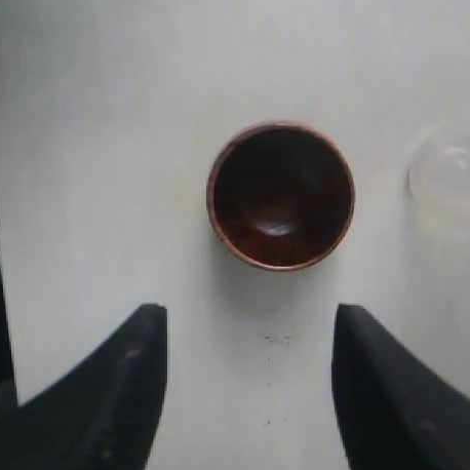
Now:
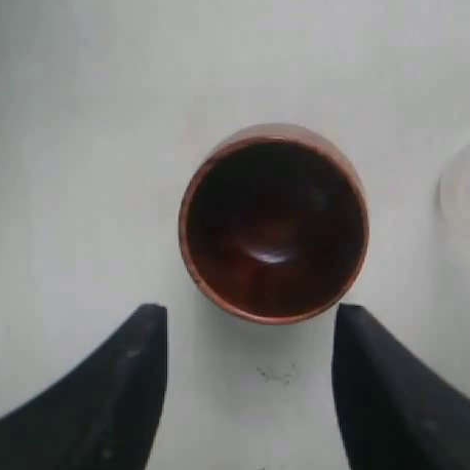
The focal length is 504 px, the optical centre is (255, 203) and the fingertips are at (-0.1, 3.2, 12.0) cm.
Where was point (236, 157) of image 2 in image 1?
[252, 141]
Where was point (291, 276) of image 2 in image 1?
[293, 242]
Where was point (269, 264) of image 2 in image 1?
[275, 236]
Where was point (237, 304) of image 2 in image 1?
[253, 257]
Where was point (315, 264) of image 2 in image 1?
[310, 232]
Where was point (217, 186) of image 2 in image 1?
[236, 165]
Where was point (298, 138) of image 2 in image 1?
[299, 124]
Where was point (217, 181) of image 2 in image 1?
[236, 161]
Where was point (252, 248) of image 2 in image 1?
[262, 224]
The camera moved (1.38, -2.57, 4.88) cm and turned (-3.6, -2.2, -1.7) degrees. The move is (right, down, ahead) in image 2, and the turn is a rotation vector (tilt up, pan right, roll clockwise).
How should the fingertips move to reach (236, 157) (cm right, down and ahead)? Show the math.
Match in image 1: (252, 141)
Lens distortion: small
With the camera's turn undone = (252, 141) rotated by (3.6, 2.2, 1.7) degrees = (274, 109)
Disparity in y = 109 − 157 = -48 px
Pixels from centre = 109 − 203 = -94 px
Depth = (focal length × move down − pixels from centre × move ahead) / disparity = (504 × (-2.57) − (-94) × 4.88) / (-48) = (-1295.28 − (-458.72)) / (-48) = -836.56 / (-48) = 17.4 cm
Right of the camera = (x − centre x) × depth / focal length = (236 − 255) × 17.4 / 504 = -0.7 cm
Down from the camera = (y − centre y) × depth / focal length = (157 − 203) × 17.4 / 504 = -1.6 cm
Offset = (right, down, depth) − fingertips = (-0.7, -1.6, 17.4) − (-0.1, 3.2, 12.0) = (-0.6, -4.8, 5.4) cm
If I closed now, would that point be between the fingertips? no
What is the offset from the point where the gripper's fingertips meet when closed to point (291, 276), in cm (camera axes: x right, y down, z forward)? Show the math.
Match in image 1: (293, 242)
Lens distortion: small
With the camera's turn undone = (293, 242) rotated by (3.6, 2.2, 1.7) degrees = (312, 212)
Disparity in y = 212 − 276 = -64 px
Pixels from centre = 212 − 203 = 9 px
Depth = (focal length × move down − pixels from centre × move ahead) / disparity = (504 × (-2.57) − 9 × 4.88) / (-64) = (-1295.28 − 43.92) / (-64) = -1339.2 / (-64) = 20.9 cm
Right of the camera = (x − centre x) × depth / focal length = (291 − 255) × 20.9 / 504 = 1.5 cm
Down from the camera = (y − centre y) × depth / focal length = (276 − 203) × 20.9 / 504 = 3.0 cm
Offset = (right, down, depth) − fingertips = (1.5, 3.0, 20.9) − (-0.1, 3.2, 12.0) = (1.6, -0.2, 8.9) cm
If I closed now, would that point be between the fingertips? no
